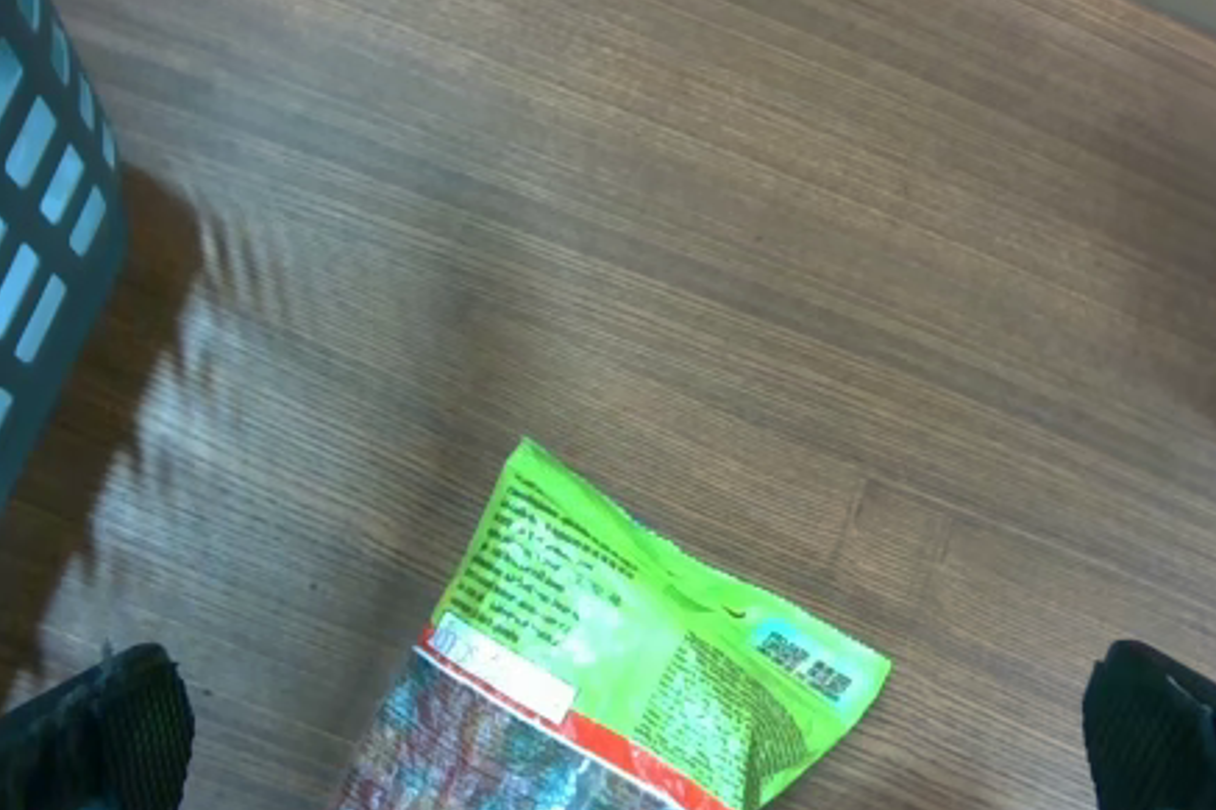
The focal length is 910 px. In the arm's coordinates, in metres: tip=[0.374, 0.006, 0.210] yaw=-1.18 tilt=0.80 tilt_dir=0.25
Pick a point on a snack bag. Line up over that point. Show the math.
Snack bag: pixel (624, 694)
Spot straight below the gripper: (545, 689)
Offset right in the picture ~ 0.024 m
Offset up in the picture ~ -0.001 m
Picture right, in the arm's axes = (cos(yaw), sin(yaw)) = (cos(-1.18), sin(-1.18)) = (0.381, -0.925)
Picture up, in the arm's axes = (-sin(yaw), cos(yaw)) = (0.925, 0.381)
Move = offset right * picture right + offset up * picture up = 0.024 * (0.381, -0.925) + (-0.001) * (0.925, 0.381) = (0.008, -0.023) m
Goal = tip + move = (0.374, 0.006) + (0.008, -0.023) = (0.382, -0.017) m
Distance to move = sqrt(0.008**2 + (-0.023)**2) = 0.024 m
Already lined up (within 0.02 m)? 0.024 >= 0.02, so no
